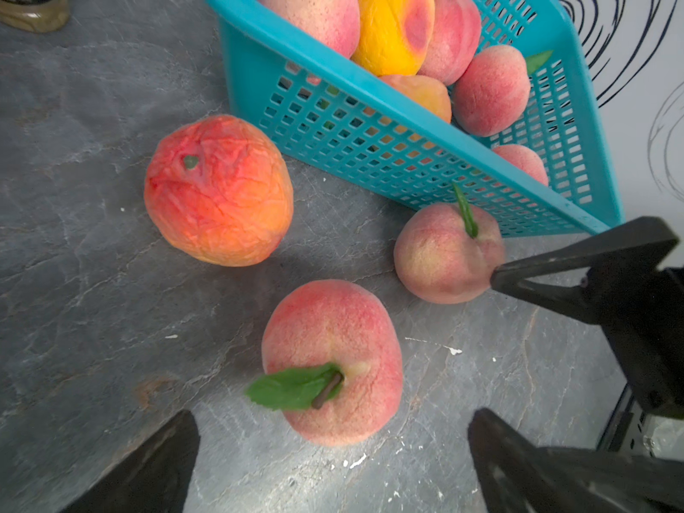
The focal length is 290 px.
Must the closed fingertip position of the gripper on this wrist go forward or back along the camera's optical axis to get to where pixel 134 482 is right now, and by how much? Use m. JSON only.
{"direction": "back", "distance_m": 0.032}

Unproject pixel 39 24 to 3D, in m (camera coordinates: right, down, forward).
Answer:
(-0.165, -0.119, 0.152)

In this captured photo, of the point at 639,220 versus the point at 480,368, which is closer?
the point at 639,220

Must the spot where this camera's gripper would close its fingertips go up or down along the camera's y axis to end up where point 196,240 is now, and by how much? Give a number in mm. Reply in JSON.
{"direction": "up", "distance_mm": 58}

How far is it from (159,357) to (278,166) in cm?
11.3

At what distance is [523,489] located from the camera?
71 millimetres

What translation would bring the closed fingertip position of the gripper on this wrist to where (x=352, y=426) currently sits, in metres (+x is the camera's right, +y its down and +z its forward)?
(0.008, 0.023, 0.039)

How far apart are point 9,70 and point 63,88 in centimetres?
2.2

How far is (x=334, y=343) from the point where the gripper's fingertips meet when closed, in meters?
0.040

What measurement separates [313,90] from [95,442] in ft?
0.616

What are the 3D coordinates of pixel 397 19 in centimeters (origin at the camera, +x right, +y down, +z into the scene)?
(4.1, -16.6, 21.8)

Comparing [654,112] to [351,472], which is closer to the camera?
[351,472]

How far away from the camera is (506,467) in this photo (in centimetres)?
7.7

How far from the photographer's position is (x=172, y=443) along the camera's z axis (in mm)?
77

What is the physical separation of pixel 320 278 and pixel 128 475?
0.154 m

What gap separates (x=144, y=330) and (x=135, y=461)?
0.098m

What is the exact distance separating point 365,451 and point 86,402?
163 millimetres

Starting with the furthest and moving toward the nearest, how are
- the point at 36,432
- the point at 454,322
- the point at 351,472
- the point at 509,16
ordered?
1. the point at 509,16
2. the point at 454,322
3. the point at 351,472
4. the point at 36,432

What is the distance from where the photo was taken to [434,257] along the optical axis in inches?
7.74

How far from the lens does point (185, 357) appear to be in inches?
6.11

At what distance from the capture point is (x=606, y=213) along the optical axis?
0.256 m

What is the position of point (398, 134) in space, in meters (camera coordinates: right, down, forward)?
(0.031, -0.064, 0.162)

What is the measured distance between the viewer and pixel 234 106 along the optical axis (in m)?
0.174

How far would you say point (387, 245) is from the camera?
0.252 meters

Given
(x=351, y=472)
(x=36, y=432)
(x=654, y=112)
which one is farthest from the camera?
(x=654, y=112)

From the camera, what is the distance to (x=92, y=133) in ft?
0.519

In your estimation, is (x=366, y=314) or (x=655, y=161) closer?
(x=366, y=314)
